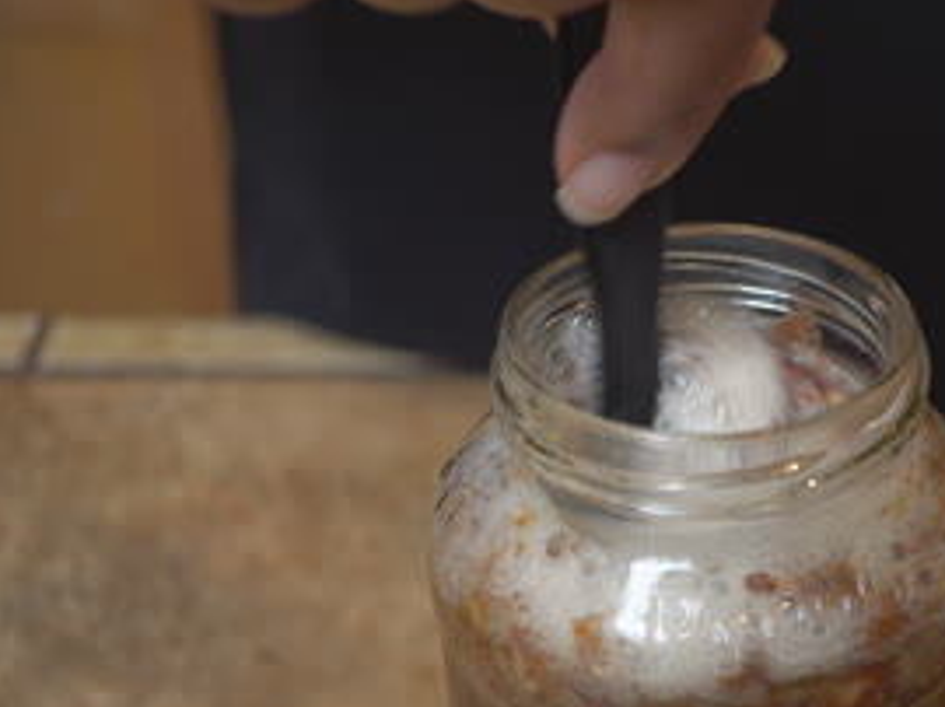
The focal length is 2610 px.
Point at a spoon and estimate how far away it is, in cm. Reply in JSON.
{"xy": [621, 260], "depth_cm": 46.4}
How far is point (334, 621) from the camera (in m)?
0.62
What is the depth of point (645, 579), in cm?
46.5
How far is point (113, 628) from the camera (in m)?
0.62
